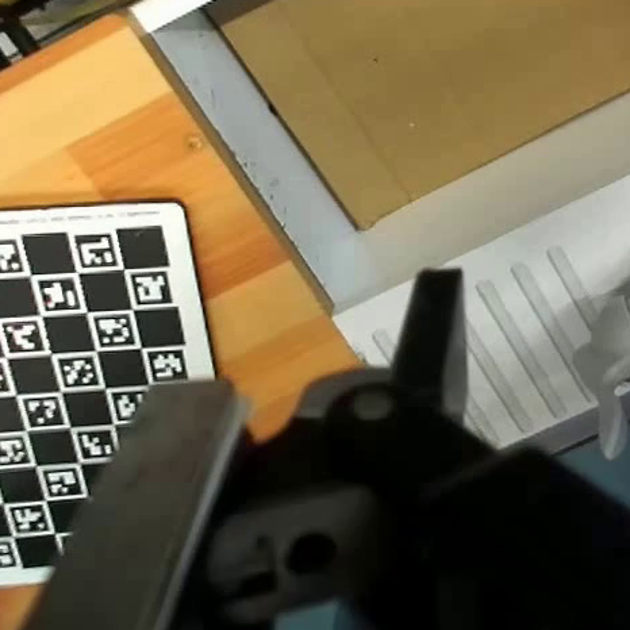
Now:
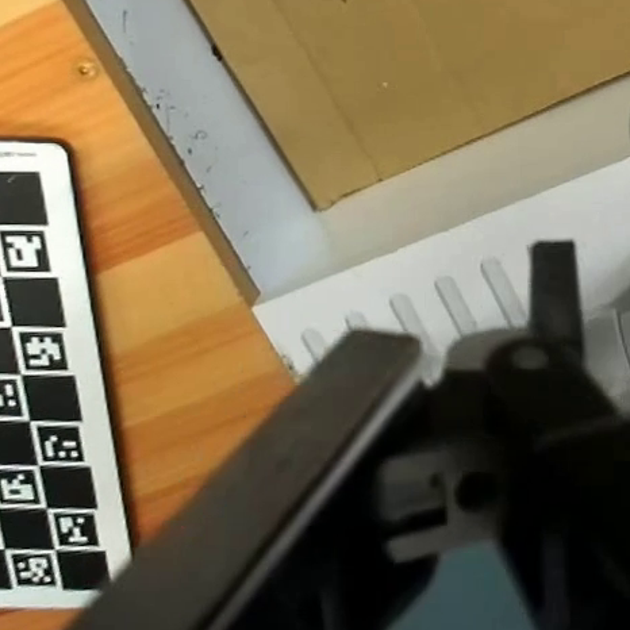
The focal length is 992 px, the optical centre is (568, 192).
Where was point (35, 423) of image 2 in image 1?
hidden
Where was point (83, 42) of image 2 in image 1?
[191, 122]
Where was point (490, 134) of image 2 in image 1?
[498, 156]
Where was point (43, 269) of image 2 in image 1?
[166, 301]
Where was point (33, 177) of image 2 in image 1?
[156, 230]
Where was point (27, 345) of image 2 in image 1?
[154, 361]
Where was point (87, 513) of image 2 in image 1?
hidden
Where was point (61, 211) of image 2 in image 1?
[179, 254]
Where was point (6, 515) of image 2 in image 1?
hidden
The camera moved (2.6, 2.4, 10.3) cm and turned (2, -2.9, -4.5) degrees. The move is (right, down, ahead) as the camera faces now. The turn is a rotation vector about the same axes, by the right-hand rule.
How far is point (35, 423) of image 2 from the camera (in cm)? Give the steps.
Match in image 1: hidden, so can't triangulate
Depth by eye ≈ 39.7 cm
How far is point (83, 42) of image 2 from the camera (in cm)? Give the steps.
Match in image 1: (191, 122)
Lens distortion: small
Without the rotation = (191, 122) rotated by (-2, 2.9, 4.5) degrees = (253, 131)
Disparity in x = 253 - 83 = 170 px
Pixels from centre = 253 - 568 = -315 px
Depth = (focal length × move right - pixels from centre × move ahead) / disparity = (992 × 2.6 - (-315) × 10.3) / 170 = (2579.2 - (-3244.5)) / 170 = 5823.7 / 170 = 34.3 cm
